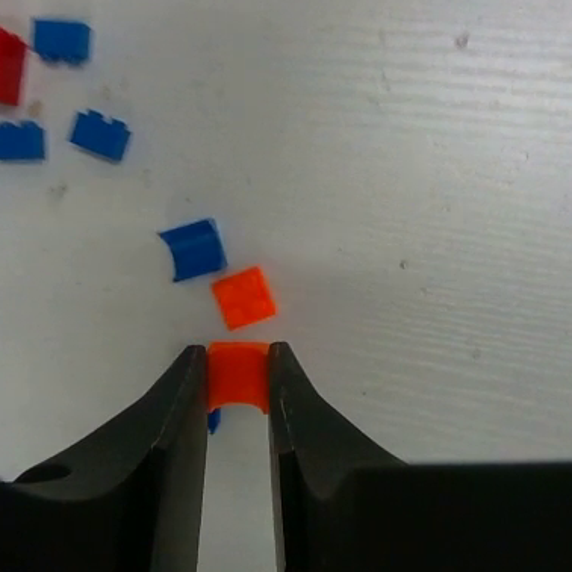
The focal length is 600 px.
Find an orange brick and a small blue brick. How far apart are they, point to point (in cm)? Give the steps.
Orange brick: at (242, 294), depth ≈ 18.1 cm
Small blue brick: at (100, 135), depth ≈ 17.8 cm
Gap across the image ≈ 6.4 cm
Depth gap = 18.1 − 17.8 = 0.3 cm
Distance = √(gap across the image² + depth gap²) = √(6.4² + 0.3²) = 6.4 cm
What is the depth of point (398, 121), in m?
0.169
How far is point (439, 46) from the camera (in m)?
0.165
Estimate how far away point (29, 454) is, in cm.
20.3
